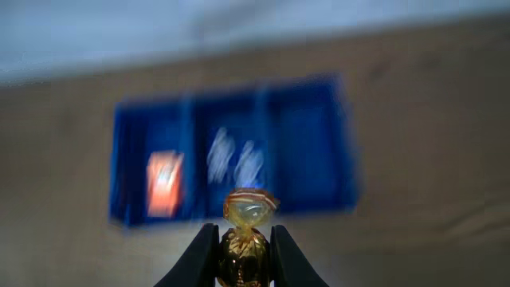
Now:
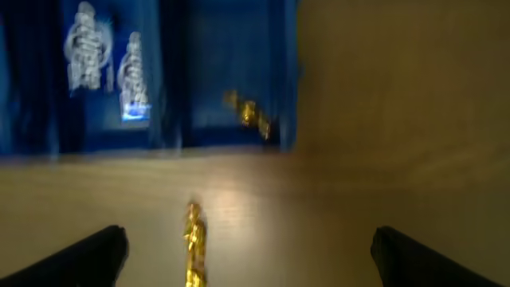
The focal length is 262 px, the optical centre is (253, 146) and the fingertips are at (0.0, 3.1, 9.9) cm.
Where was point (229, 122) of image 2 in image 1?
[310, 194]
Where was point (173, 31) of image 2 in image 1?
[276, 139]
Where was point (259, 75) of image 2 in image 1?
[327, 163]
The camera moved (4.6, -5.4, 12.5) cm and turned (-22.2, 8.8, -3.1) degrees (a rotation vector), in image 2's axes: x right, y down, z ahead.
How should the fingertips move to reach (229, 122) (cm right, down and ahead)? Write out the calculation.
In image 1: (310, 194)
Lens distortion: small
Without the rotation = (310, 194) rotated by (22.2, -8.8, 3.1) degrees = (269, 93)
Parallax in x = 269 − 229 = 40 px
Pixels from centre = 269 − 253 = 16 px
Depth = (focal length × move right − pixels from centre × move ahead) / parallax = (262 × 4.6 − 16 × 12.5) / 40 = (1205.2 − 200) / 40 = 1005.2 / 40 = 25.1 cm
Right of the camera = (x − centre x) × depth / focal length = (229 − 253) × 25.1 / 262 = -2.3 cm
Down from the camera = (y − centre y) × depth / focal length = (122 − 146) × 25.1 / 262 = -2.3 cm
Offset = (right, down, depth) − fingertips = (-2.3, -2.3, 25.1) − (0.0, 3.1, 9.9) = (-2.3, -5.4, 15.2) cm
Between the fingers? no
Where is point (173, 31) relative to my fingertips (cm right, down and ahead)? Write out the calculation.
In image 1: (276, 139)
Lens distortion: small
Without the rotation = (276, 139) rotated by (22.2, -8.8, 3.1) degrees = (239, 31)
Parallax in x = 239 − 173 = 66 px
Pixels from centre = 239 − 253 = -14 px
Depth = (focal length × move right − pixels from centre × move ahead) / parallax = (262 × 4.6 − (-14) × 12.5) / 66 = (1205.2 − (-175)) / 66 = 1380.2 / 66 = 20.9 cm
Right of the camera = (x − centre x) × depth / focal length = (173 − 253) × 20.9 / 262 = -6.4 cm
Down from the camera = (y − centre y) × depth / focal length = (31 − 146) × 20.9 / 262 = -9.2 cm
Offset = (right, down, depth) − fingertips = (-6.4, -9.2, 20.9) − (0.0, 3.1, 9.9) = (-6.4, -12.3, 11.0) cm
Between the fingers? no
